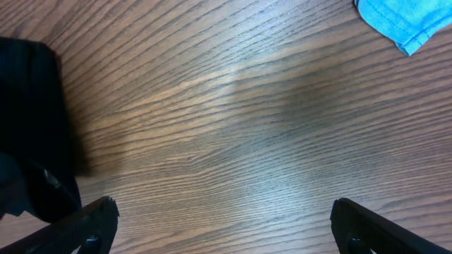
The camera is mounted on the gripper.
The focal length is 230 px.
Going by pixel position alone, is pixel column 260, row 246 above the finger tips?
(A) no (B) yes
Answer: A
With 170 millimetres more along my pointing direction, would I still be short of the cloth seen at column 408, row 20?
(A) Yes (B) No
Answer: B
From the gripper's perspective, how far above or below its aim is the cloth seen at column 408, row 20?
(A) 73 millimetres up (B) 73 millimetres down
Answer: A
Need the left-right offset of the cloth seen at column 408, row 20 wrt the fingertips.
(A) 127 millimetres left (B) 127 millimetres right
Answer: B
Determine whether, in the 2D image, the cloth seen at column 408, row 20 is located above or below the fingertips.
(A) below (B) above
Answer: B
